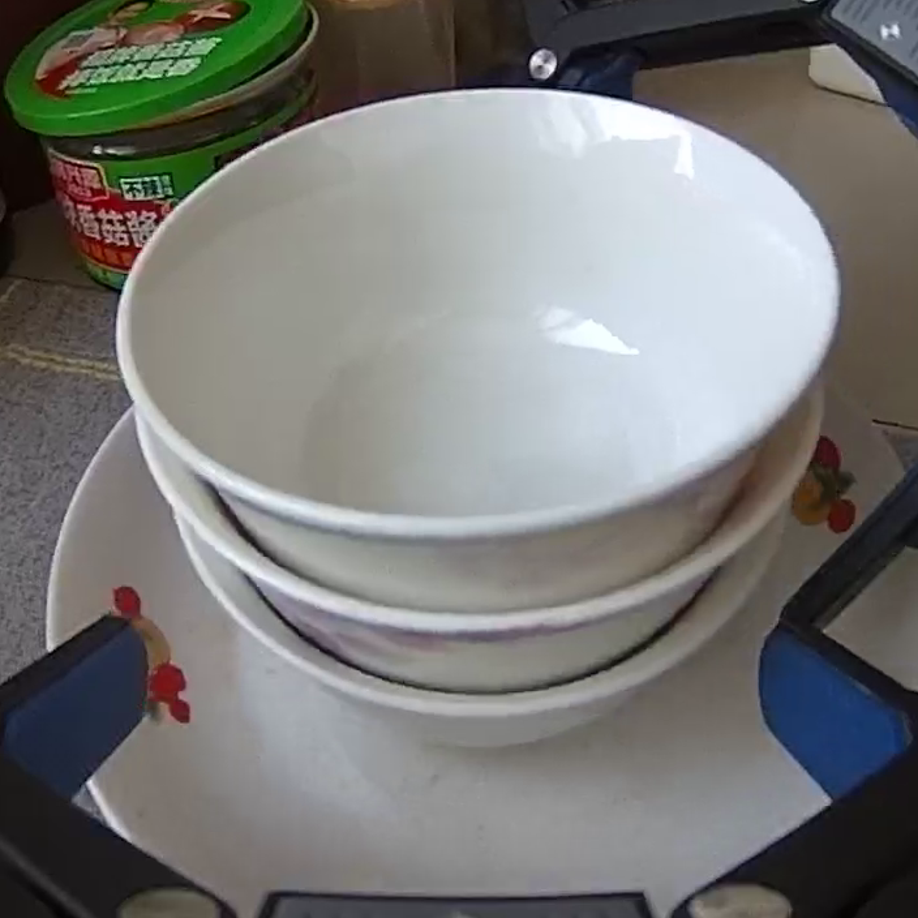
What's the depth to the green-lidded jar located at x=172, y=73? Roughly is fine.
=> ~27 centimetres
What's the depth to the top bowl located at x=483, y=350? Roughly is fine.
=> ~18 centimetres
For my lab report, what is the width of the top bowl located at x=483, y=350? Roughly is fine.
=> ~10 centimetres
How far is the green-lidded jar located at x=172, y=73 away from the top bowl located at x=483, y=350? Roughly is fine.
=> ~15 centimetres
